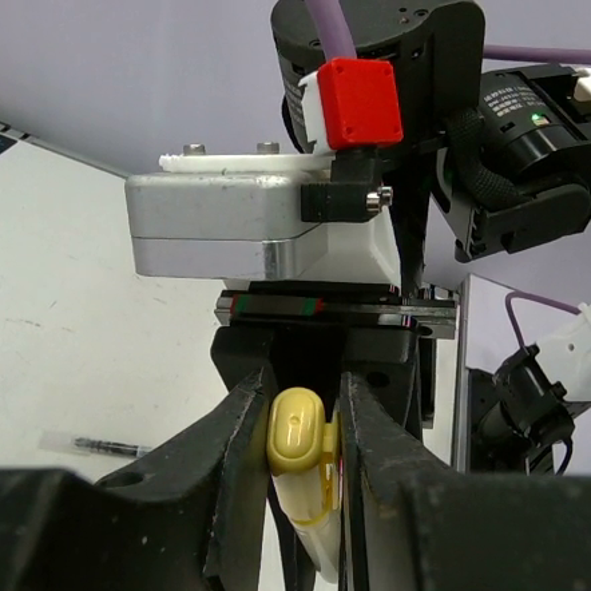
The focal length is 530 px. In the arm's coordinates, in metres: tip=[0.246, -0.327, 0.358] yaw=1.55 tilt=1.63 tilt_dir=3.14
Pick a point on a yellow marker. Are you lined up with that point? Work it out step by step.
Yellow marker: at (302, 448)
Spot straight below the gripper: below the picture
Gap right in the picture: about -0.003 m
Gap up in the picture: about -0.024 m, after correcting for the viewing angle (in raw pixels, the point is above the landing spot)
Picture right, in the arm's axes = (cos(yaw), sin(yaw)) = (cos(1.55), sin(1.55)) = (0.021, 1.000)
Picture up, in the arm's axes = (-sin(yaw), cos(yaw)) = (-1.000, 0.021)
Move = gap right * picture right + gap up * picture up = -0.003 * (0.021, 1.000) + (-0.024) * (-1.000, 0.021) = (0.024, -0.004) m
New position = tip + move = (0.246, -0.327) + (0.024, -0.004) = (0.270, -0.331) m
Distance to move = sqrt(0.024^2 + (-0.004)^2) = 0.024 m
Lined up (within 0.02 m)? 0.024 >= 0.02, so no
